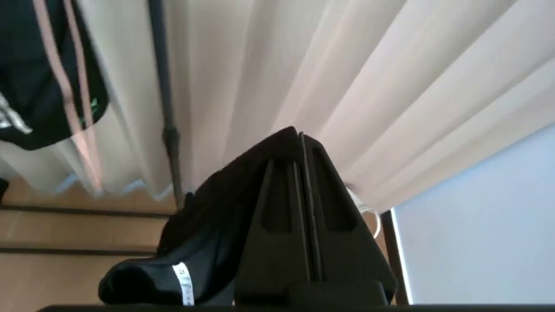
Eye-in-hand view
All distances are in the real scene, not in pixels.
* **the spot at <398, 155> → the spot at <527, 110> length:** 38 centimetres.
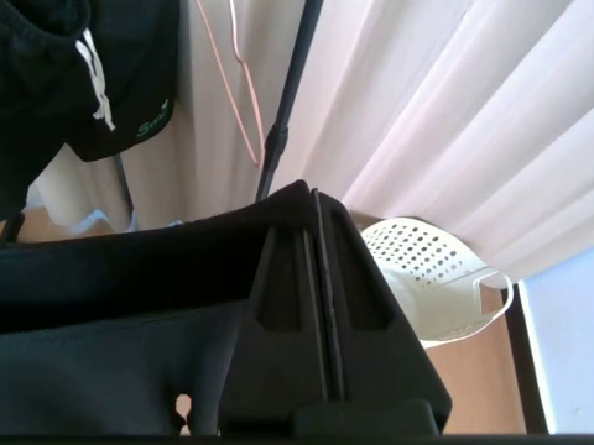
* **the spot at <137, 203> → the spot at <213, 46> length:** 61 centimetres.
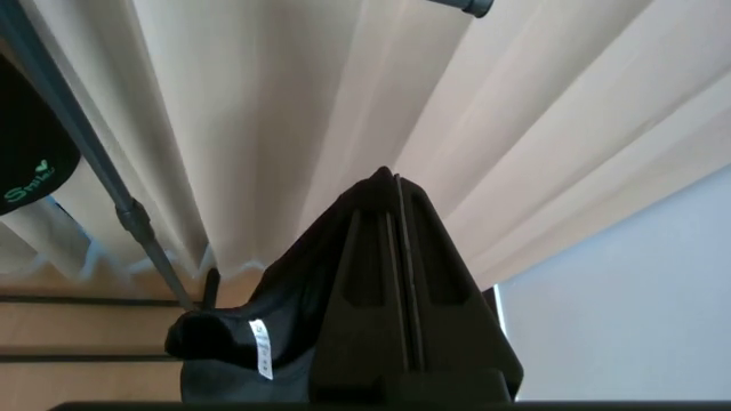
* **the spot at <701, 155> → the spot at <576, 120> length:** 31 centimetres.
